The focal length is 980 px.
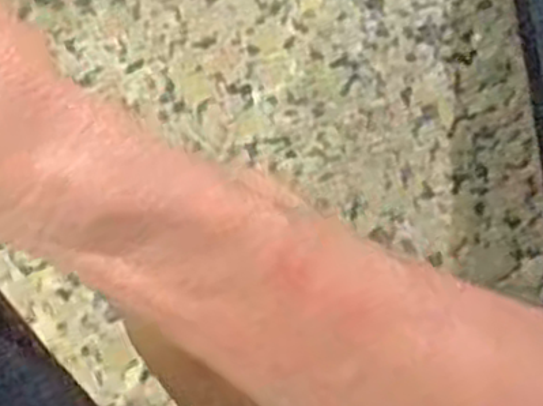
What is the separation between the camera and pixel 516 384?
1.082 feet

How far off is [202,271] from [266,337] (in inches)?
1.45

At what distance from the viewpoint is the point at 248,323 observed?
0.278 meters

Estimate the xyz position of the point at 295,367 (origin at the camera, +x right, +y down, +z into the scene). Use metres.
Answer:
(0.008, 0.050, 0.299)

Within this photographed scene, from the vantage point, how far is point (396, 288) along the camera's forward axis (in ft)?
0.997

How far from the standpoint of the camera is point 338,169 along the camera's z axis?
907mm

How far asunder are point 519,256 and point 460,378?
1.853 feet

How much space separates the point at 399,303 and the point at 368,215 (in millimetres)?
586

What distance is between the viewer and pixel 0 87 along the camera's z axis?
0.206m

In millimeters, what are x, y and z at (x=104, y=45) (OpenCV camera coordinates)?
(-163, -154, 961)

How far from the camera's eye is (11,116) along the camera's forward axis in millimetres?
208

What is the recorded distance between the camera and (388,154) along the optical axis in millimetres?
911

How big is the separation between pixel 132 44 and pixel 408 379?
711 mm

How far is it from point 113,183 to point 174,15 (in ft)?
2.524

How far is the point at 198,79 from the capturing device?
94.7 centimetres

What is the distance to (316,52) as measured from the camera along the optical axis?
952 millimetres

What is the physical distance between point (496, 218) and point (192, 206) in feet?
2.193

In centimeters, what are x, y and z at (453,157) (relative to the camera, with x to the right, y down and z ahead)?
(16.9, -4.2, 90.5)
